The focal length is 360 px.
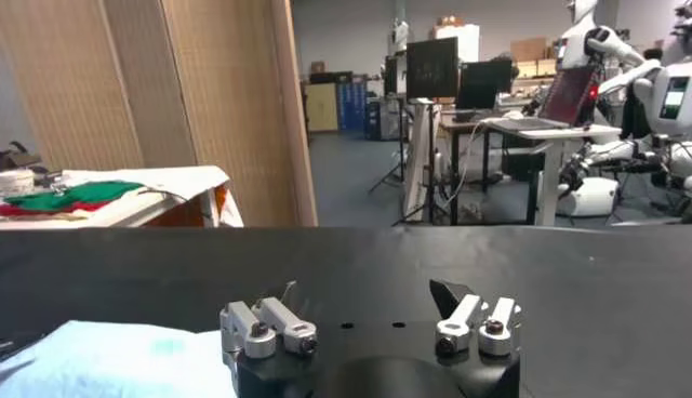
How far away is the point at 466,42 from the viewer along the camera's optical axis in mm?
5968

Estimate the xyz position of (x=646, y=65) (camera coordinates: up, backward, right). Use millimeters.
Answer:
(830, -2105, 1776)

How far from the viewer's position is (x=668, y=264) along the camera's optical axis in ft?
1.475

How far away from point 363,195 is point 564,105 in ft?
6.889

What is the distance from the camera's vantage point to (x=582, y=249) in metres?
0.502

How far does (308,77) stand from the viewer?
6457 millimetres

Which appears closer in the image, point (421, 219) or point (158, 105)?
point (158, 105)

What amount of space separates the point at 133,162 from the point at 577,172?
96.58 inches

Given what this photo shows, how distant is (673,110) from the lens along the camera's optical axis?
141.6cm

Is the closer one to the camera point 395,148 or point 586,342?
point 586,342

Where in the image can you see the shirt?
[108, 362]

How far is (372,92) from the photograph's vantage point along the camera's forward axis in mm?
6387

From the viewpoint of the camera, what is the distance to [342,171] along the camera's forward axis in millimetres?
4359

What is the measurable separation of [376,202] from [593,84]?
1999 mm

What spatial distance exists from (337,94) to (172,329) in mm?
6475

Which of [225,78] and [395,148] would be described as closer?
[225,78]

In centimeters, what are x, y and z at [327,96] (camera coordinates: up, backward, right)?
(197.2, -651.8, -39.1)

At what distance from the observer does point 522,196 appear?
3095 millimetres
